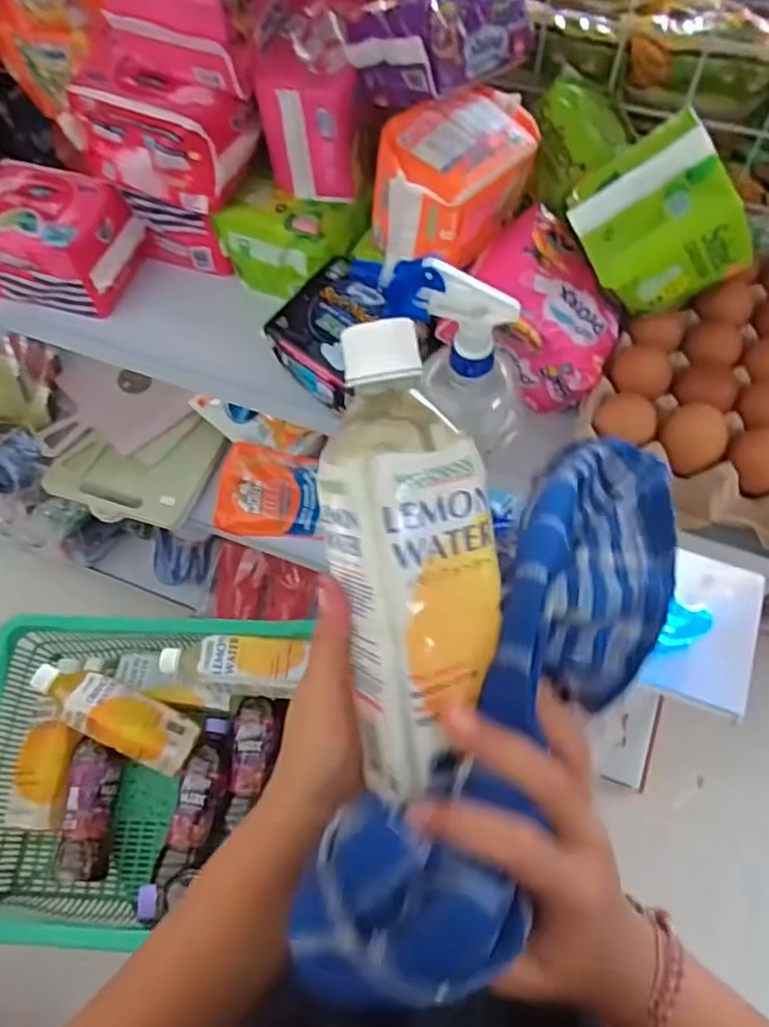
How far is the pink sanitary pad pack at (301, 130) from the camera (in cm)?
53.5
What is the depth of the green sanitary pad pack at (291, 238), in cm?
59.5
